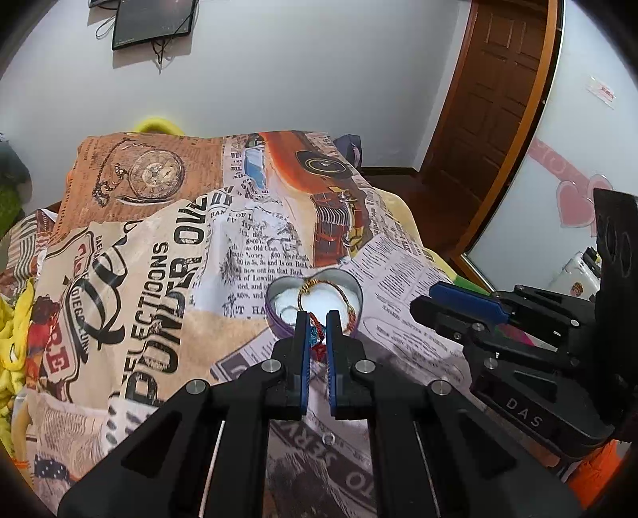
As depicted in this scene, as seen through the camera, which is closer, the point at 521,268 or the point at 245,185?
the point at 245,185

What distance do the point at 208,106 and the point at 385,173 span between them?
150.3 centimetres

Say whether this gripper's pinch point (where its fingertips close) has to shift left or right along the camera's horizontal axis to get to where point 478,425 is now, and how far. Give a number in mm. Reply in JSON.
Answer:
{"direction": "right", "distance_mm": 44}

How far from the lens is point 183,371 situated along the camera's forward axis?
16.5cm

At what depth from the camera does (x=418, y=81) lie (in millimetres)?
1397

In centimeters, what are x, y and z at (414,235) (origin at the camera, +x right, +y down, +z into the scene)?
(22.3, -5.1, 54.7)

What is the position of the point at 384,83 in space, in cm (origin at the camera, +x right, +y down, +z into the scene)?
(44.0, -118.6, 132.5)

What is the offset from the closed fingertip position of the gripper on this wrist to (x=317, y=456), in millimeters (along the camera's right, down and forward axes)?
(-2, 123, 16)

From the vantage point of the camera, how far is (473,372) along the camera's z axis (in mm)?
83

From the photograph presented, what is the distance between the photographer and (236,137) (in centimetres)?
68.9

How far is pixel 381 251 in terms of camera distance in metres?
0.350

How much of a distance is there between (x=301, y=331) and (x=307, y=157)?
0.603 metres

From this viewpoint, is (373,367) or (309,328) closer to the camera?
(373,367)

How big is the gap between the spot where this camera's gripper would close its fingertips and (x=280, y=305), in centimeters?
11.6

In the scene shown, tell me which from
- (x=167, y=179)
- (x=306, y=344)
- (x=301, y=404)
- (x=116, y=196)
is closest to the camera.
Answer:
(x=301, y=404)

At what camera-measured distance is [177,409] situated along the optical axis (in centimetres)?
5.2

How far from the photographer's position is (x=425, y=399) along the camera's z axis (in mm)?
62

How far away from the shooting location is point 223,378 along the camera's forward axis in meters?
0.186

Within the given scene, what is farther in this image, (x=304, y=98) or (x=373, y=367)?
(x=304, y=98)

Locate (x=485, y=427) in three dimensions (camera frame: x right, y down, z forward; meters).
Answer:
(0.046, 0.047, 0.044)

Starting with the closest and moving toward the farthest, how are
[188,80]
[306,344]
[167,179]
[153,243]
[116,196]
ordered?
[306,344], [153,243], [116,196], [167,179], [188,80]

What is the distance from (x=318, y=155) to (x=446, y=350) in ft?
1.891

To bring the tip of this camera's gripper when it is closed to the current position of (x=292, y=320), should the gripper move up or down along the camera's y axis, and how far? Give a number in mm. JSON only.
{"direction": "down", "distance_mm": 26}

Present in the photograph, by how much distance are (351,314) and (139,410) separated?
21.2 centimetres

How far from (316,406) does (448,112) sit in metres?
2.155

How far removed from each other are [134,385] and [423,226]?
65.65 inches

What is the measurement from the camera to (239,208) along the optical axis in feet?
1.079
